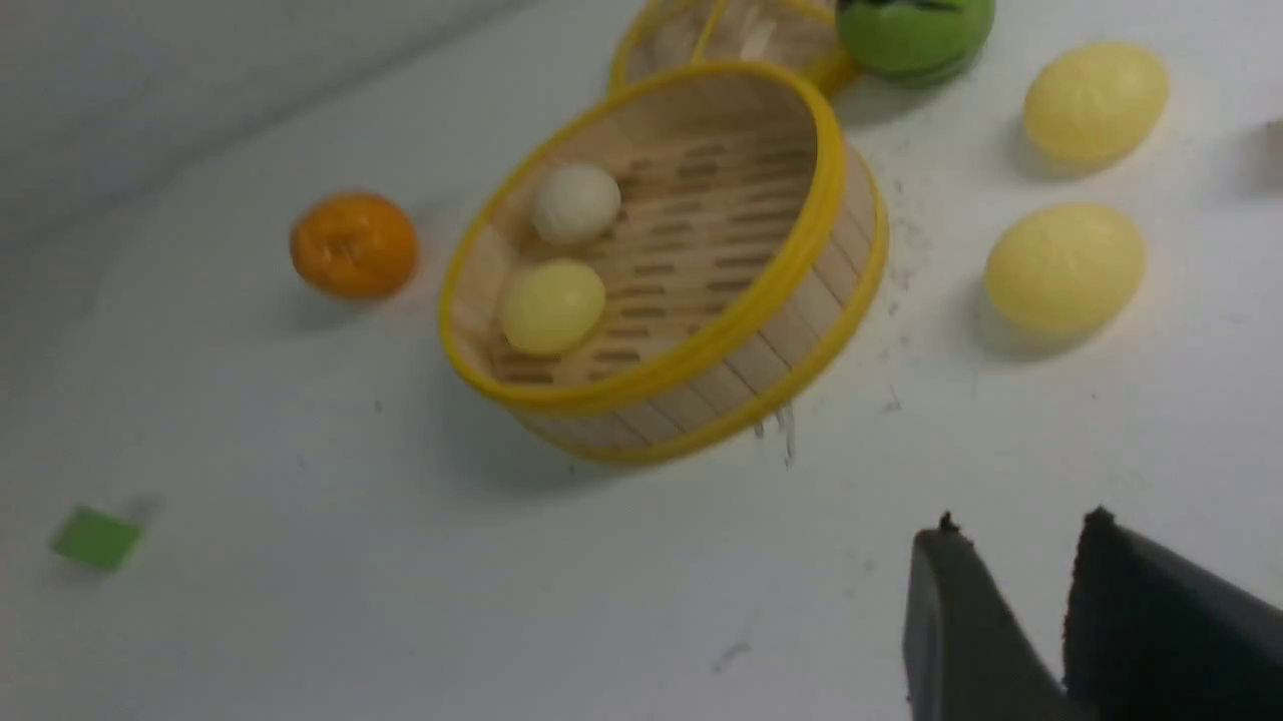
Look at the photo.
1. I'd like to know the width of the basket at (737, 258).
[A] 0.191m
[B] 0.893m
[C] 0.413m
[A]
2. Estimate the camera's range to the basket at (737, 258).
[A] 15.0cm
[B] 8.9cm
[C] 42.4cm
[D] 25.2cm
[C]
